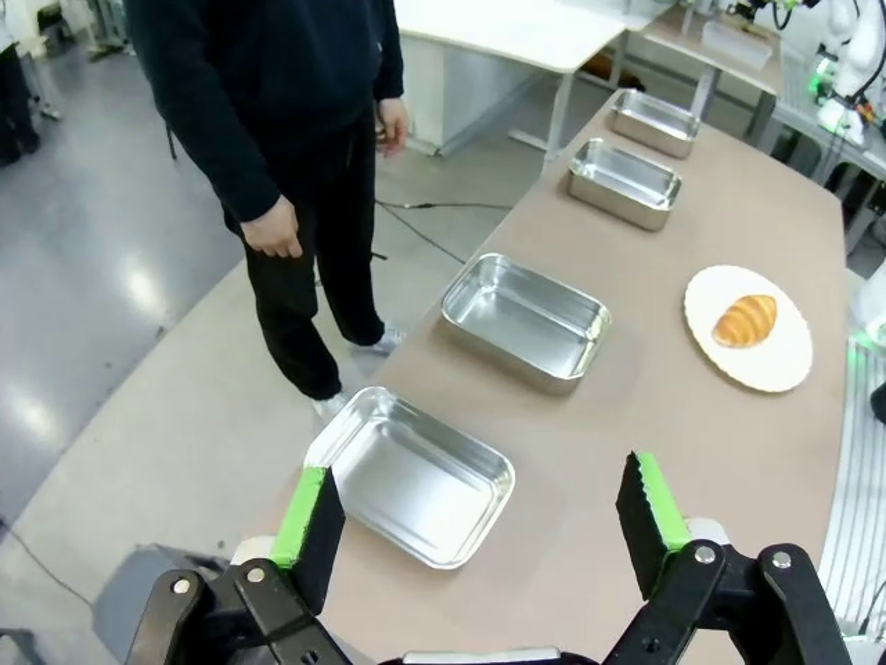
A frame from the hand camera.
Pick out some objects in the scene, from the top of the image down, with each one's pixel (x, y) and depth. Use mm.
1. white table: [679, 31]; 1397 mm
2. white table: [557, 38]; 1230 mm
3. clear plastic container: [753, 51]; 1306 mm
4. white table: [796, 110]; 1137 mm
5. rectangular metal tray: [673, 130]; 930 mm
6. rectangular metal tray: [626, 184]; 817 mm
7. clear plastic container: [868, 304]; 781 mm
8. croissant: [748, 322]; 603 mm
9. rectangular metal tray: [541, 329]; 633 mm
10. white plate: [780, 363]; 598 mm
11. rectangular metal tray: [435, 491]; 508 mm
12. white table: [554, 568]; 464 mm

